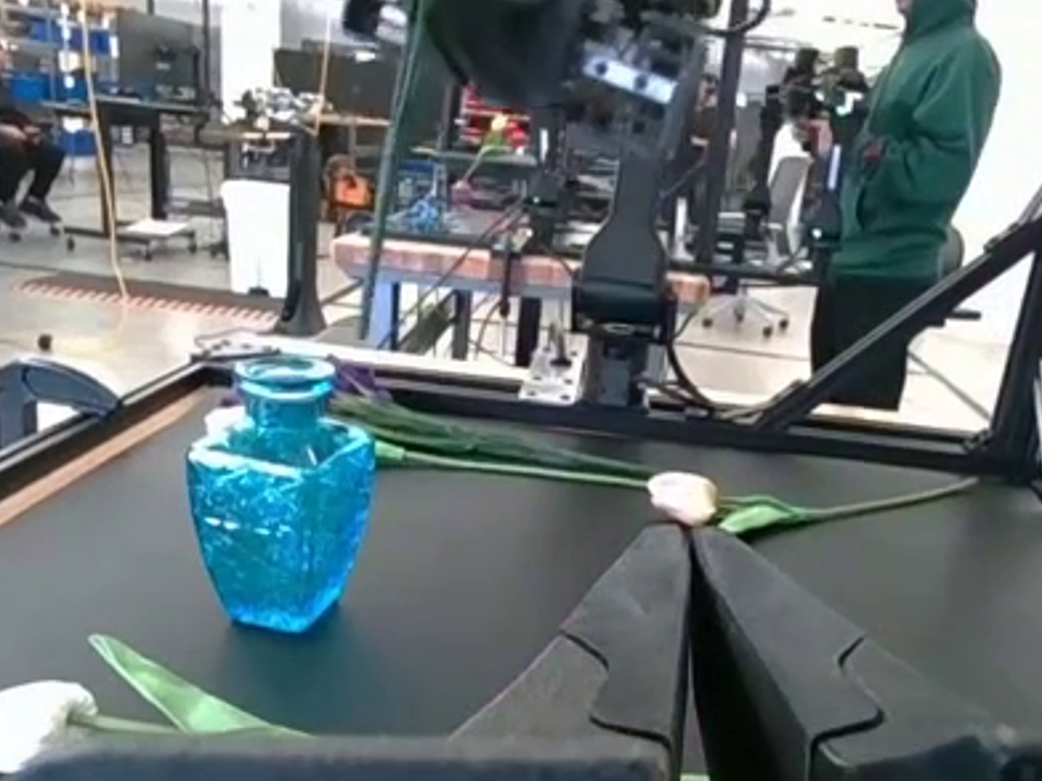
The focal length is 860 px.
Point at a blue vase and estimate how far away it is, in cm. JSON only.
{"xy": [280, 468], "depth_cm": 38.5}
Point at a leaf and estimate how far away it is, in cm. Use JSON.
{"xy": [192, 707], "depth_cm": 33.3}
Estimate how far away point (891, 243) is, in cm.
181.7
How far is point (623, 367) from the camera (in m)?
0.763
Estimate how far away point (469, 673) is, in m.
0.410
